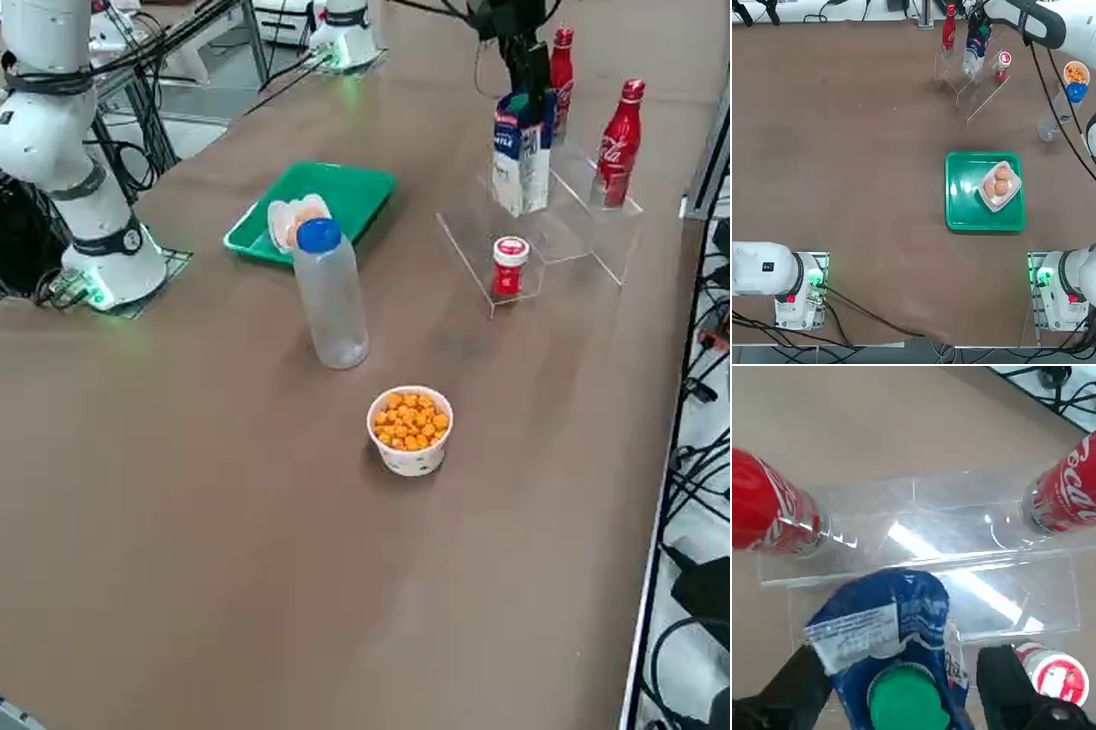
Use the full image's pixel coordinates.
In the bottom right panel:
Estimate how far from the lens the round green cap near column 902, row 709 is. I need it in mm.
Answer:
Roughly 143 mm
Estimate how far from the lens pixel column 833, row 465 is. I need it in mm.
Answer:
Roughly 439 mm
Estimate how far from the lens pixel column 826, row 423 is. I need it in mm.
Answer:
Roughly 442 mm
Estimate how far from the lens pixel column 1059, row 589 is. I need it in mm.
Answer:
Roughly 339 mm
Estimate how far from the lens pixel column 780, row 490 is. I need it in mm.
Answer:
Roughly 181 mm
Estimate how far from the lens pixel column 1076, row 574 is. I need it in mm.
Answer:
Roughly 429 mm
